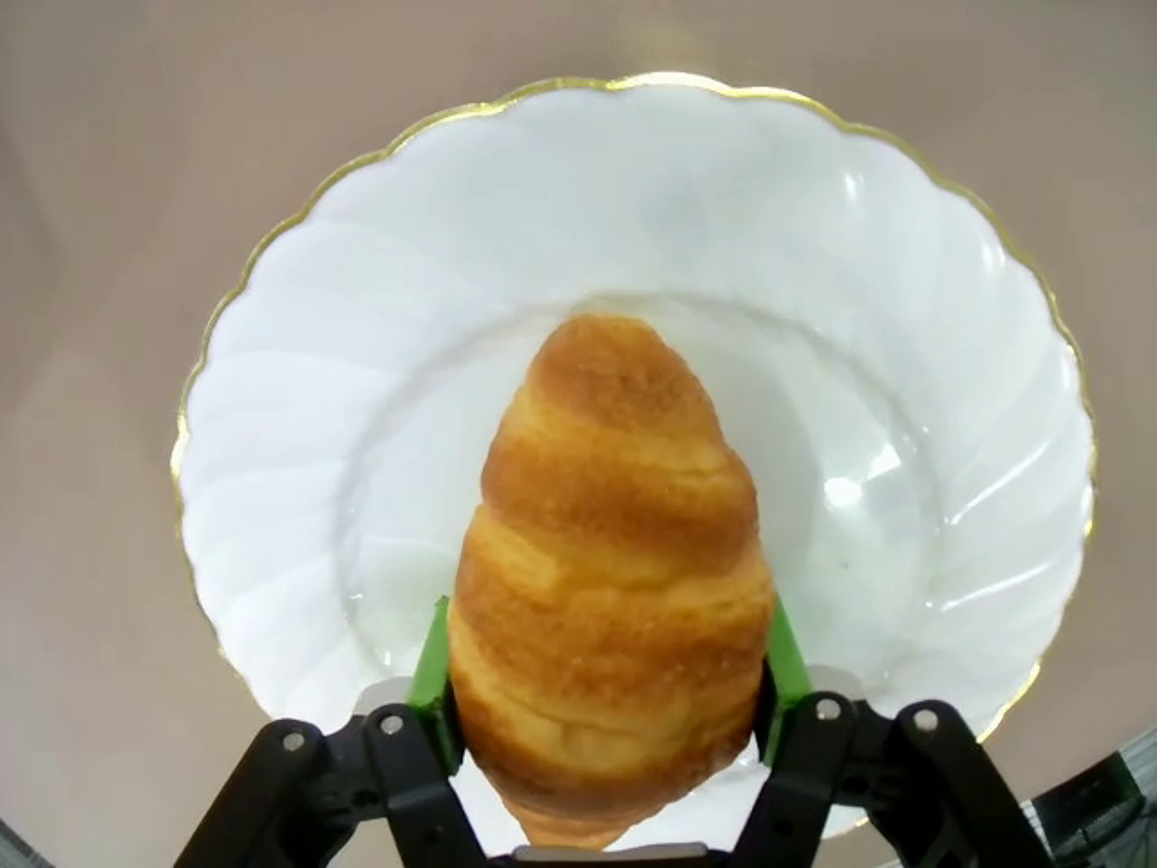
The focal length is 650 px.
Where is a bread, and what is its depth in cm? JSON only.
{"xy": [611, 545], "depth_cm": 9.7}
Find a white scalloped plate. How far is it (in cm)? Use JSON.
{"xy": [940, 415], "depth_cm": 11.7}
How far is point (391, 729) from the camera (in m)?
0.098
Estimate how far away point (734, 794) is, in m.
0.172
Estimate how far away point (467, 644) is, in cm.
10.7
